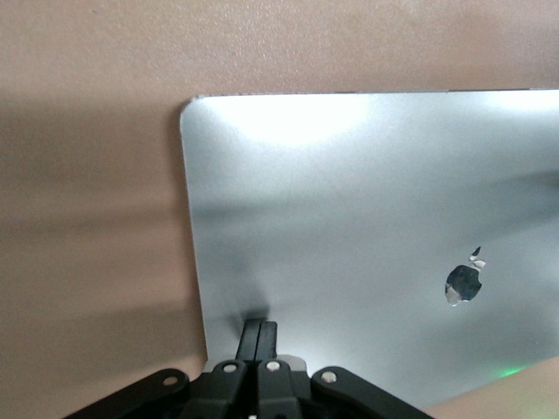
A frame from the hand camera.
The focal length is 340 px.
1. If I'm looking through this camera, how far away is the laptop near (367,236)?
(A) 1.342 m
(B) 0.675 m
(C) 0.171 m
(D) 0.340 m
(C)
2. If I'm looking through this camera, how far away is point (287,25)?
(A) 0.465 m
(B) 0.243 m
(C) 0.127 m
(C)
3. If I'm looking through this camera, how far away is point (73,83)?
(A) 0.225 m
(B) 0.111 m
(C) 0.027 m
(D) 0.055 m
(B)
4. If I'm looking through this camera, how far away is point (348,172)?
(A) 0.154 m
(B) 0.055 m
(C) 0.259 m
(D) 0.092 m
(A)
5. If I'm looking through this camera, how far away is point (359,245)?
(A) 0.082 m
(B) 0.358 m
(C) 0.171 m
(C)
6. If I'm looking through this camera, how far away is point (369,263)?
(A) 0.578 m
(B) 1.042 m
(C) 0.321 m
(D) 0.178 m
(D)
